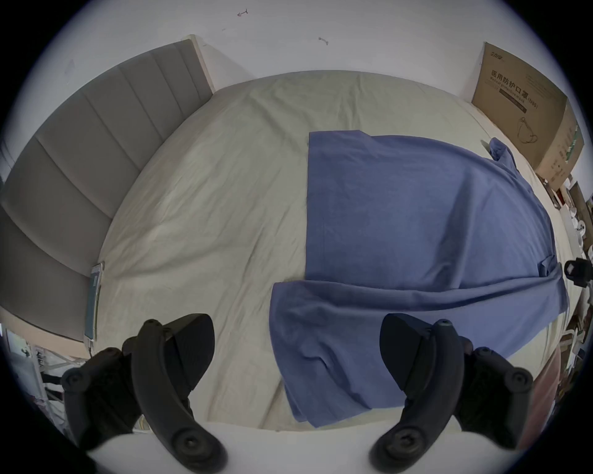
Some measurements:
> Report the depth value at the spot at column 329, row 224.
18.9 cm
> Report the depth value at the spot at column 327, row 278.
16.3 cm
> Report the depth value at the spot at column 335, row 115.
30.4 cm
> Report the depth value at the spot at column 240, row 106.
40.5 cm
